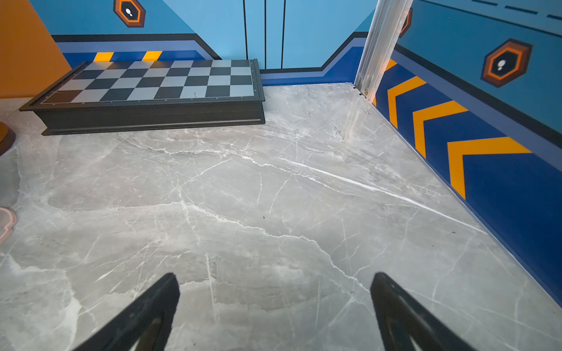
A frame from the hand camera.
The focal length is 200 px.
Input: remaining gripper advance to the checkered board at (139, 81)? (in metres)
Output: 0.276
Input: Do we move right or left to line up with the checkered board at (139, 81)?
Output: left
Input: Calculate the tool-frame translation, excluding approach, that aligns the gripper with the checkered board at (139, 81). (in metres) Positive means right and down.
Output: [-0.219, -0.068]
